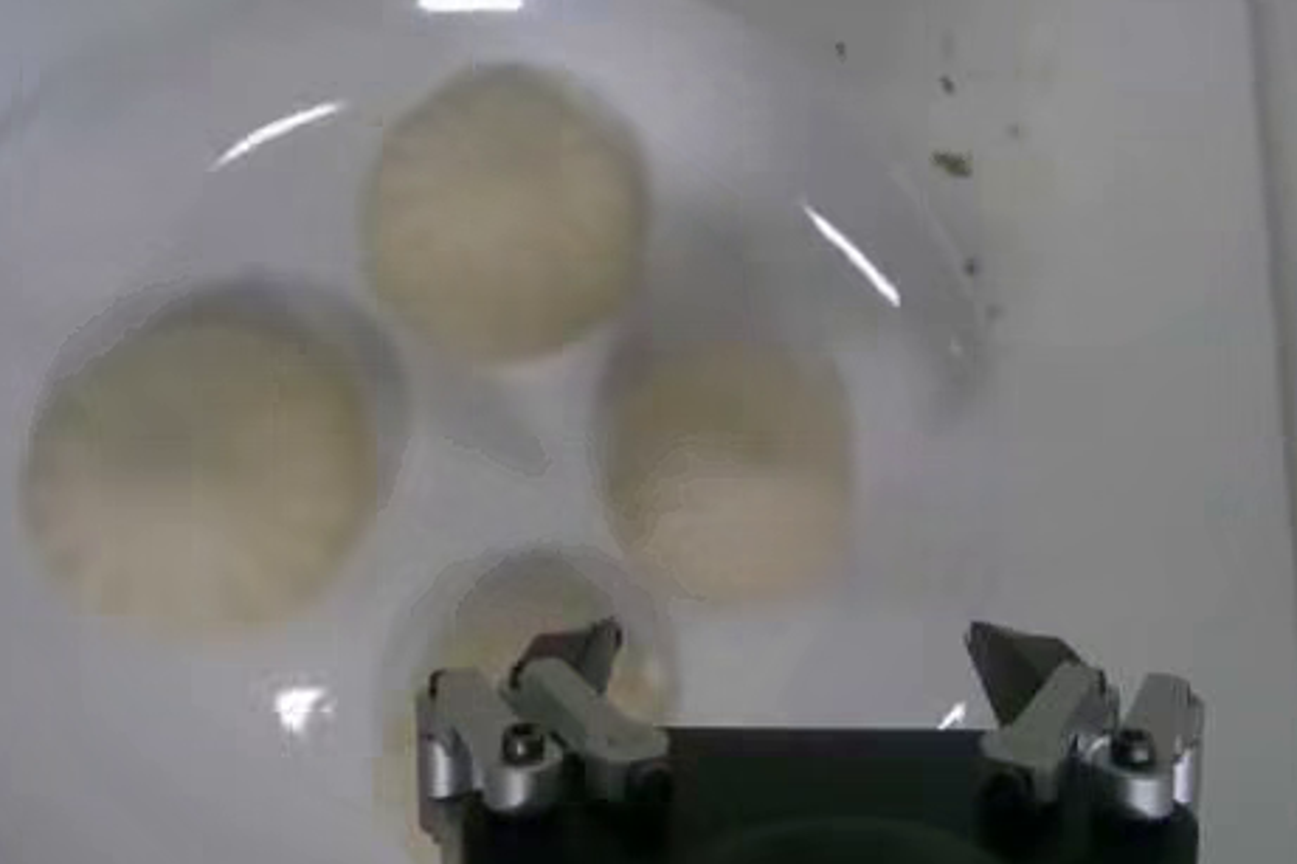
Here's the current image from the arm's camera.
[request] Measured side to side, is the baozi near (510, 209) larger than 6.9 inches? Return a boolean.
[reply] False
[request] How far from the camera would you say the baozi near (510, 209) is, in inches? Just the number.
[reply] 10.9
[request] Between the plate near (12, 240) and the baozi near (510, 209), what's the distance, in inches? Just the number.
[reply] 4.9
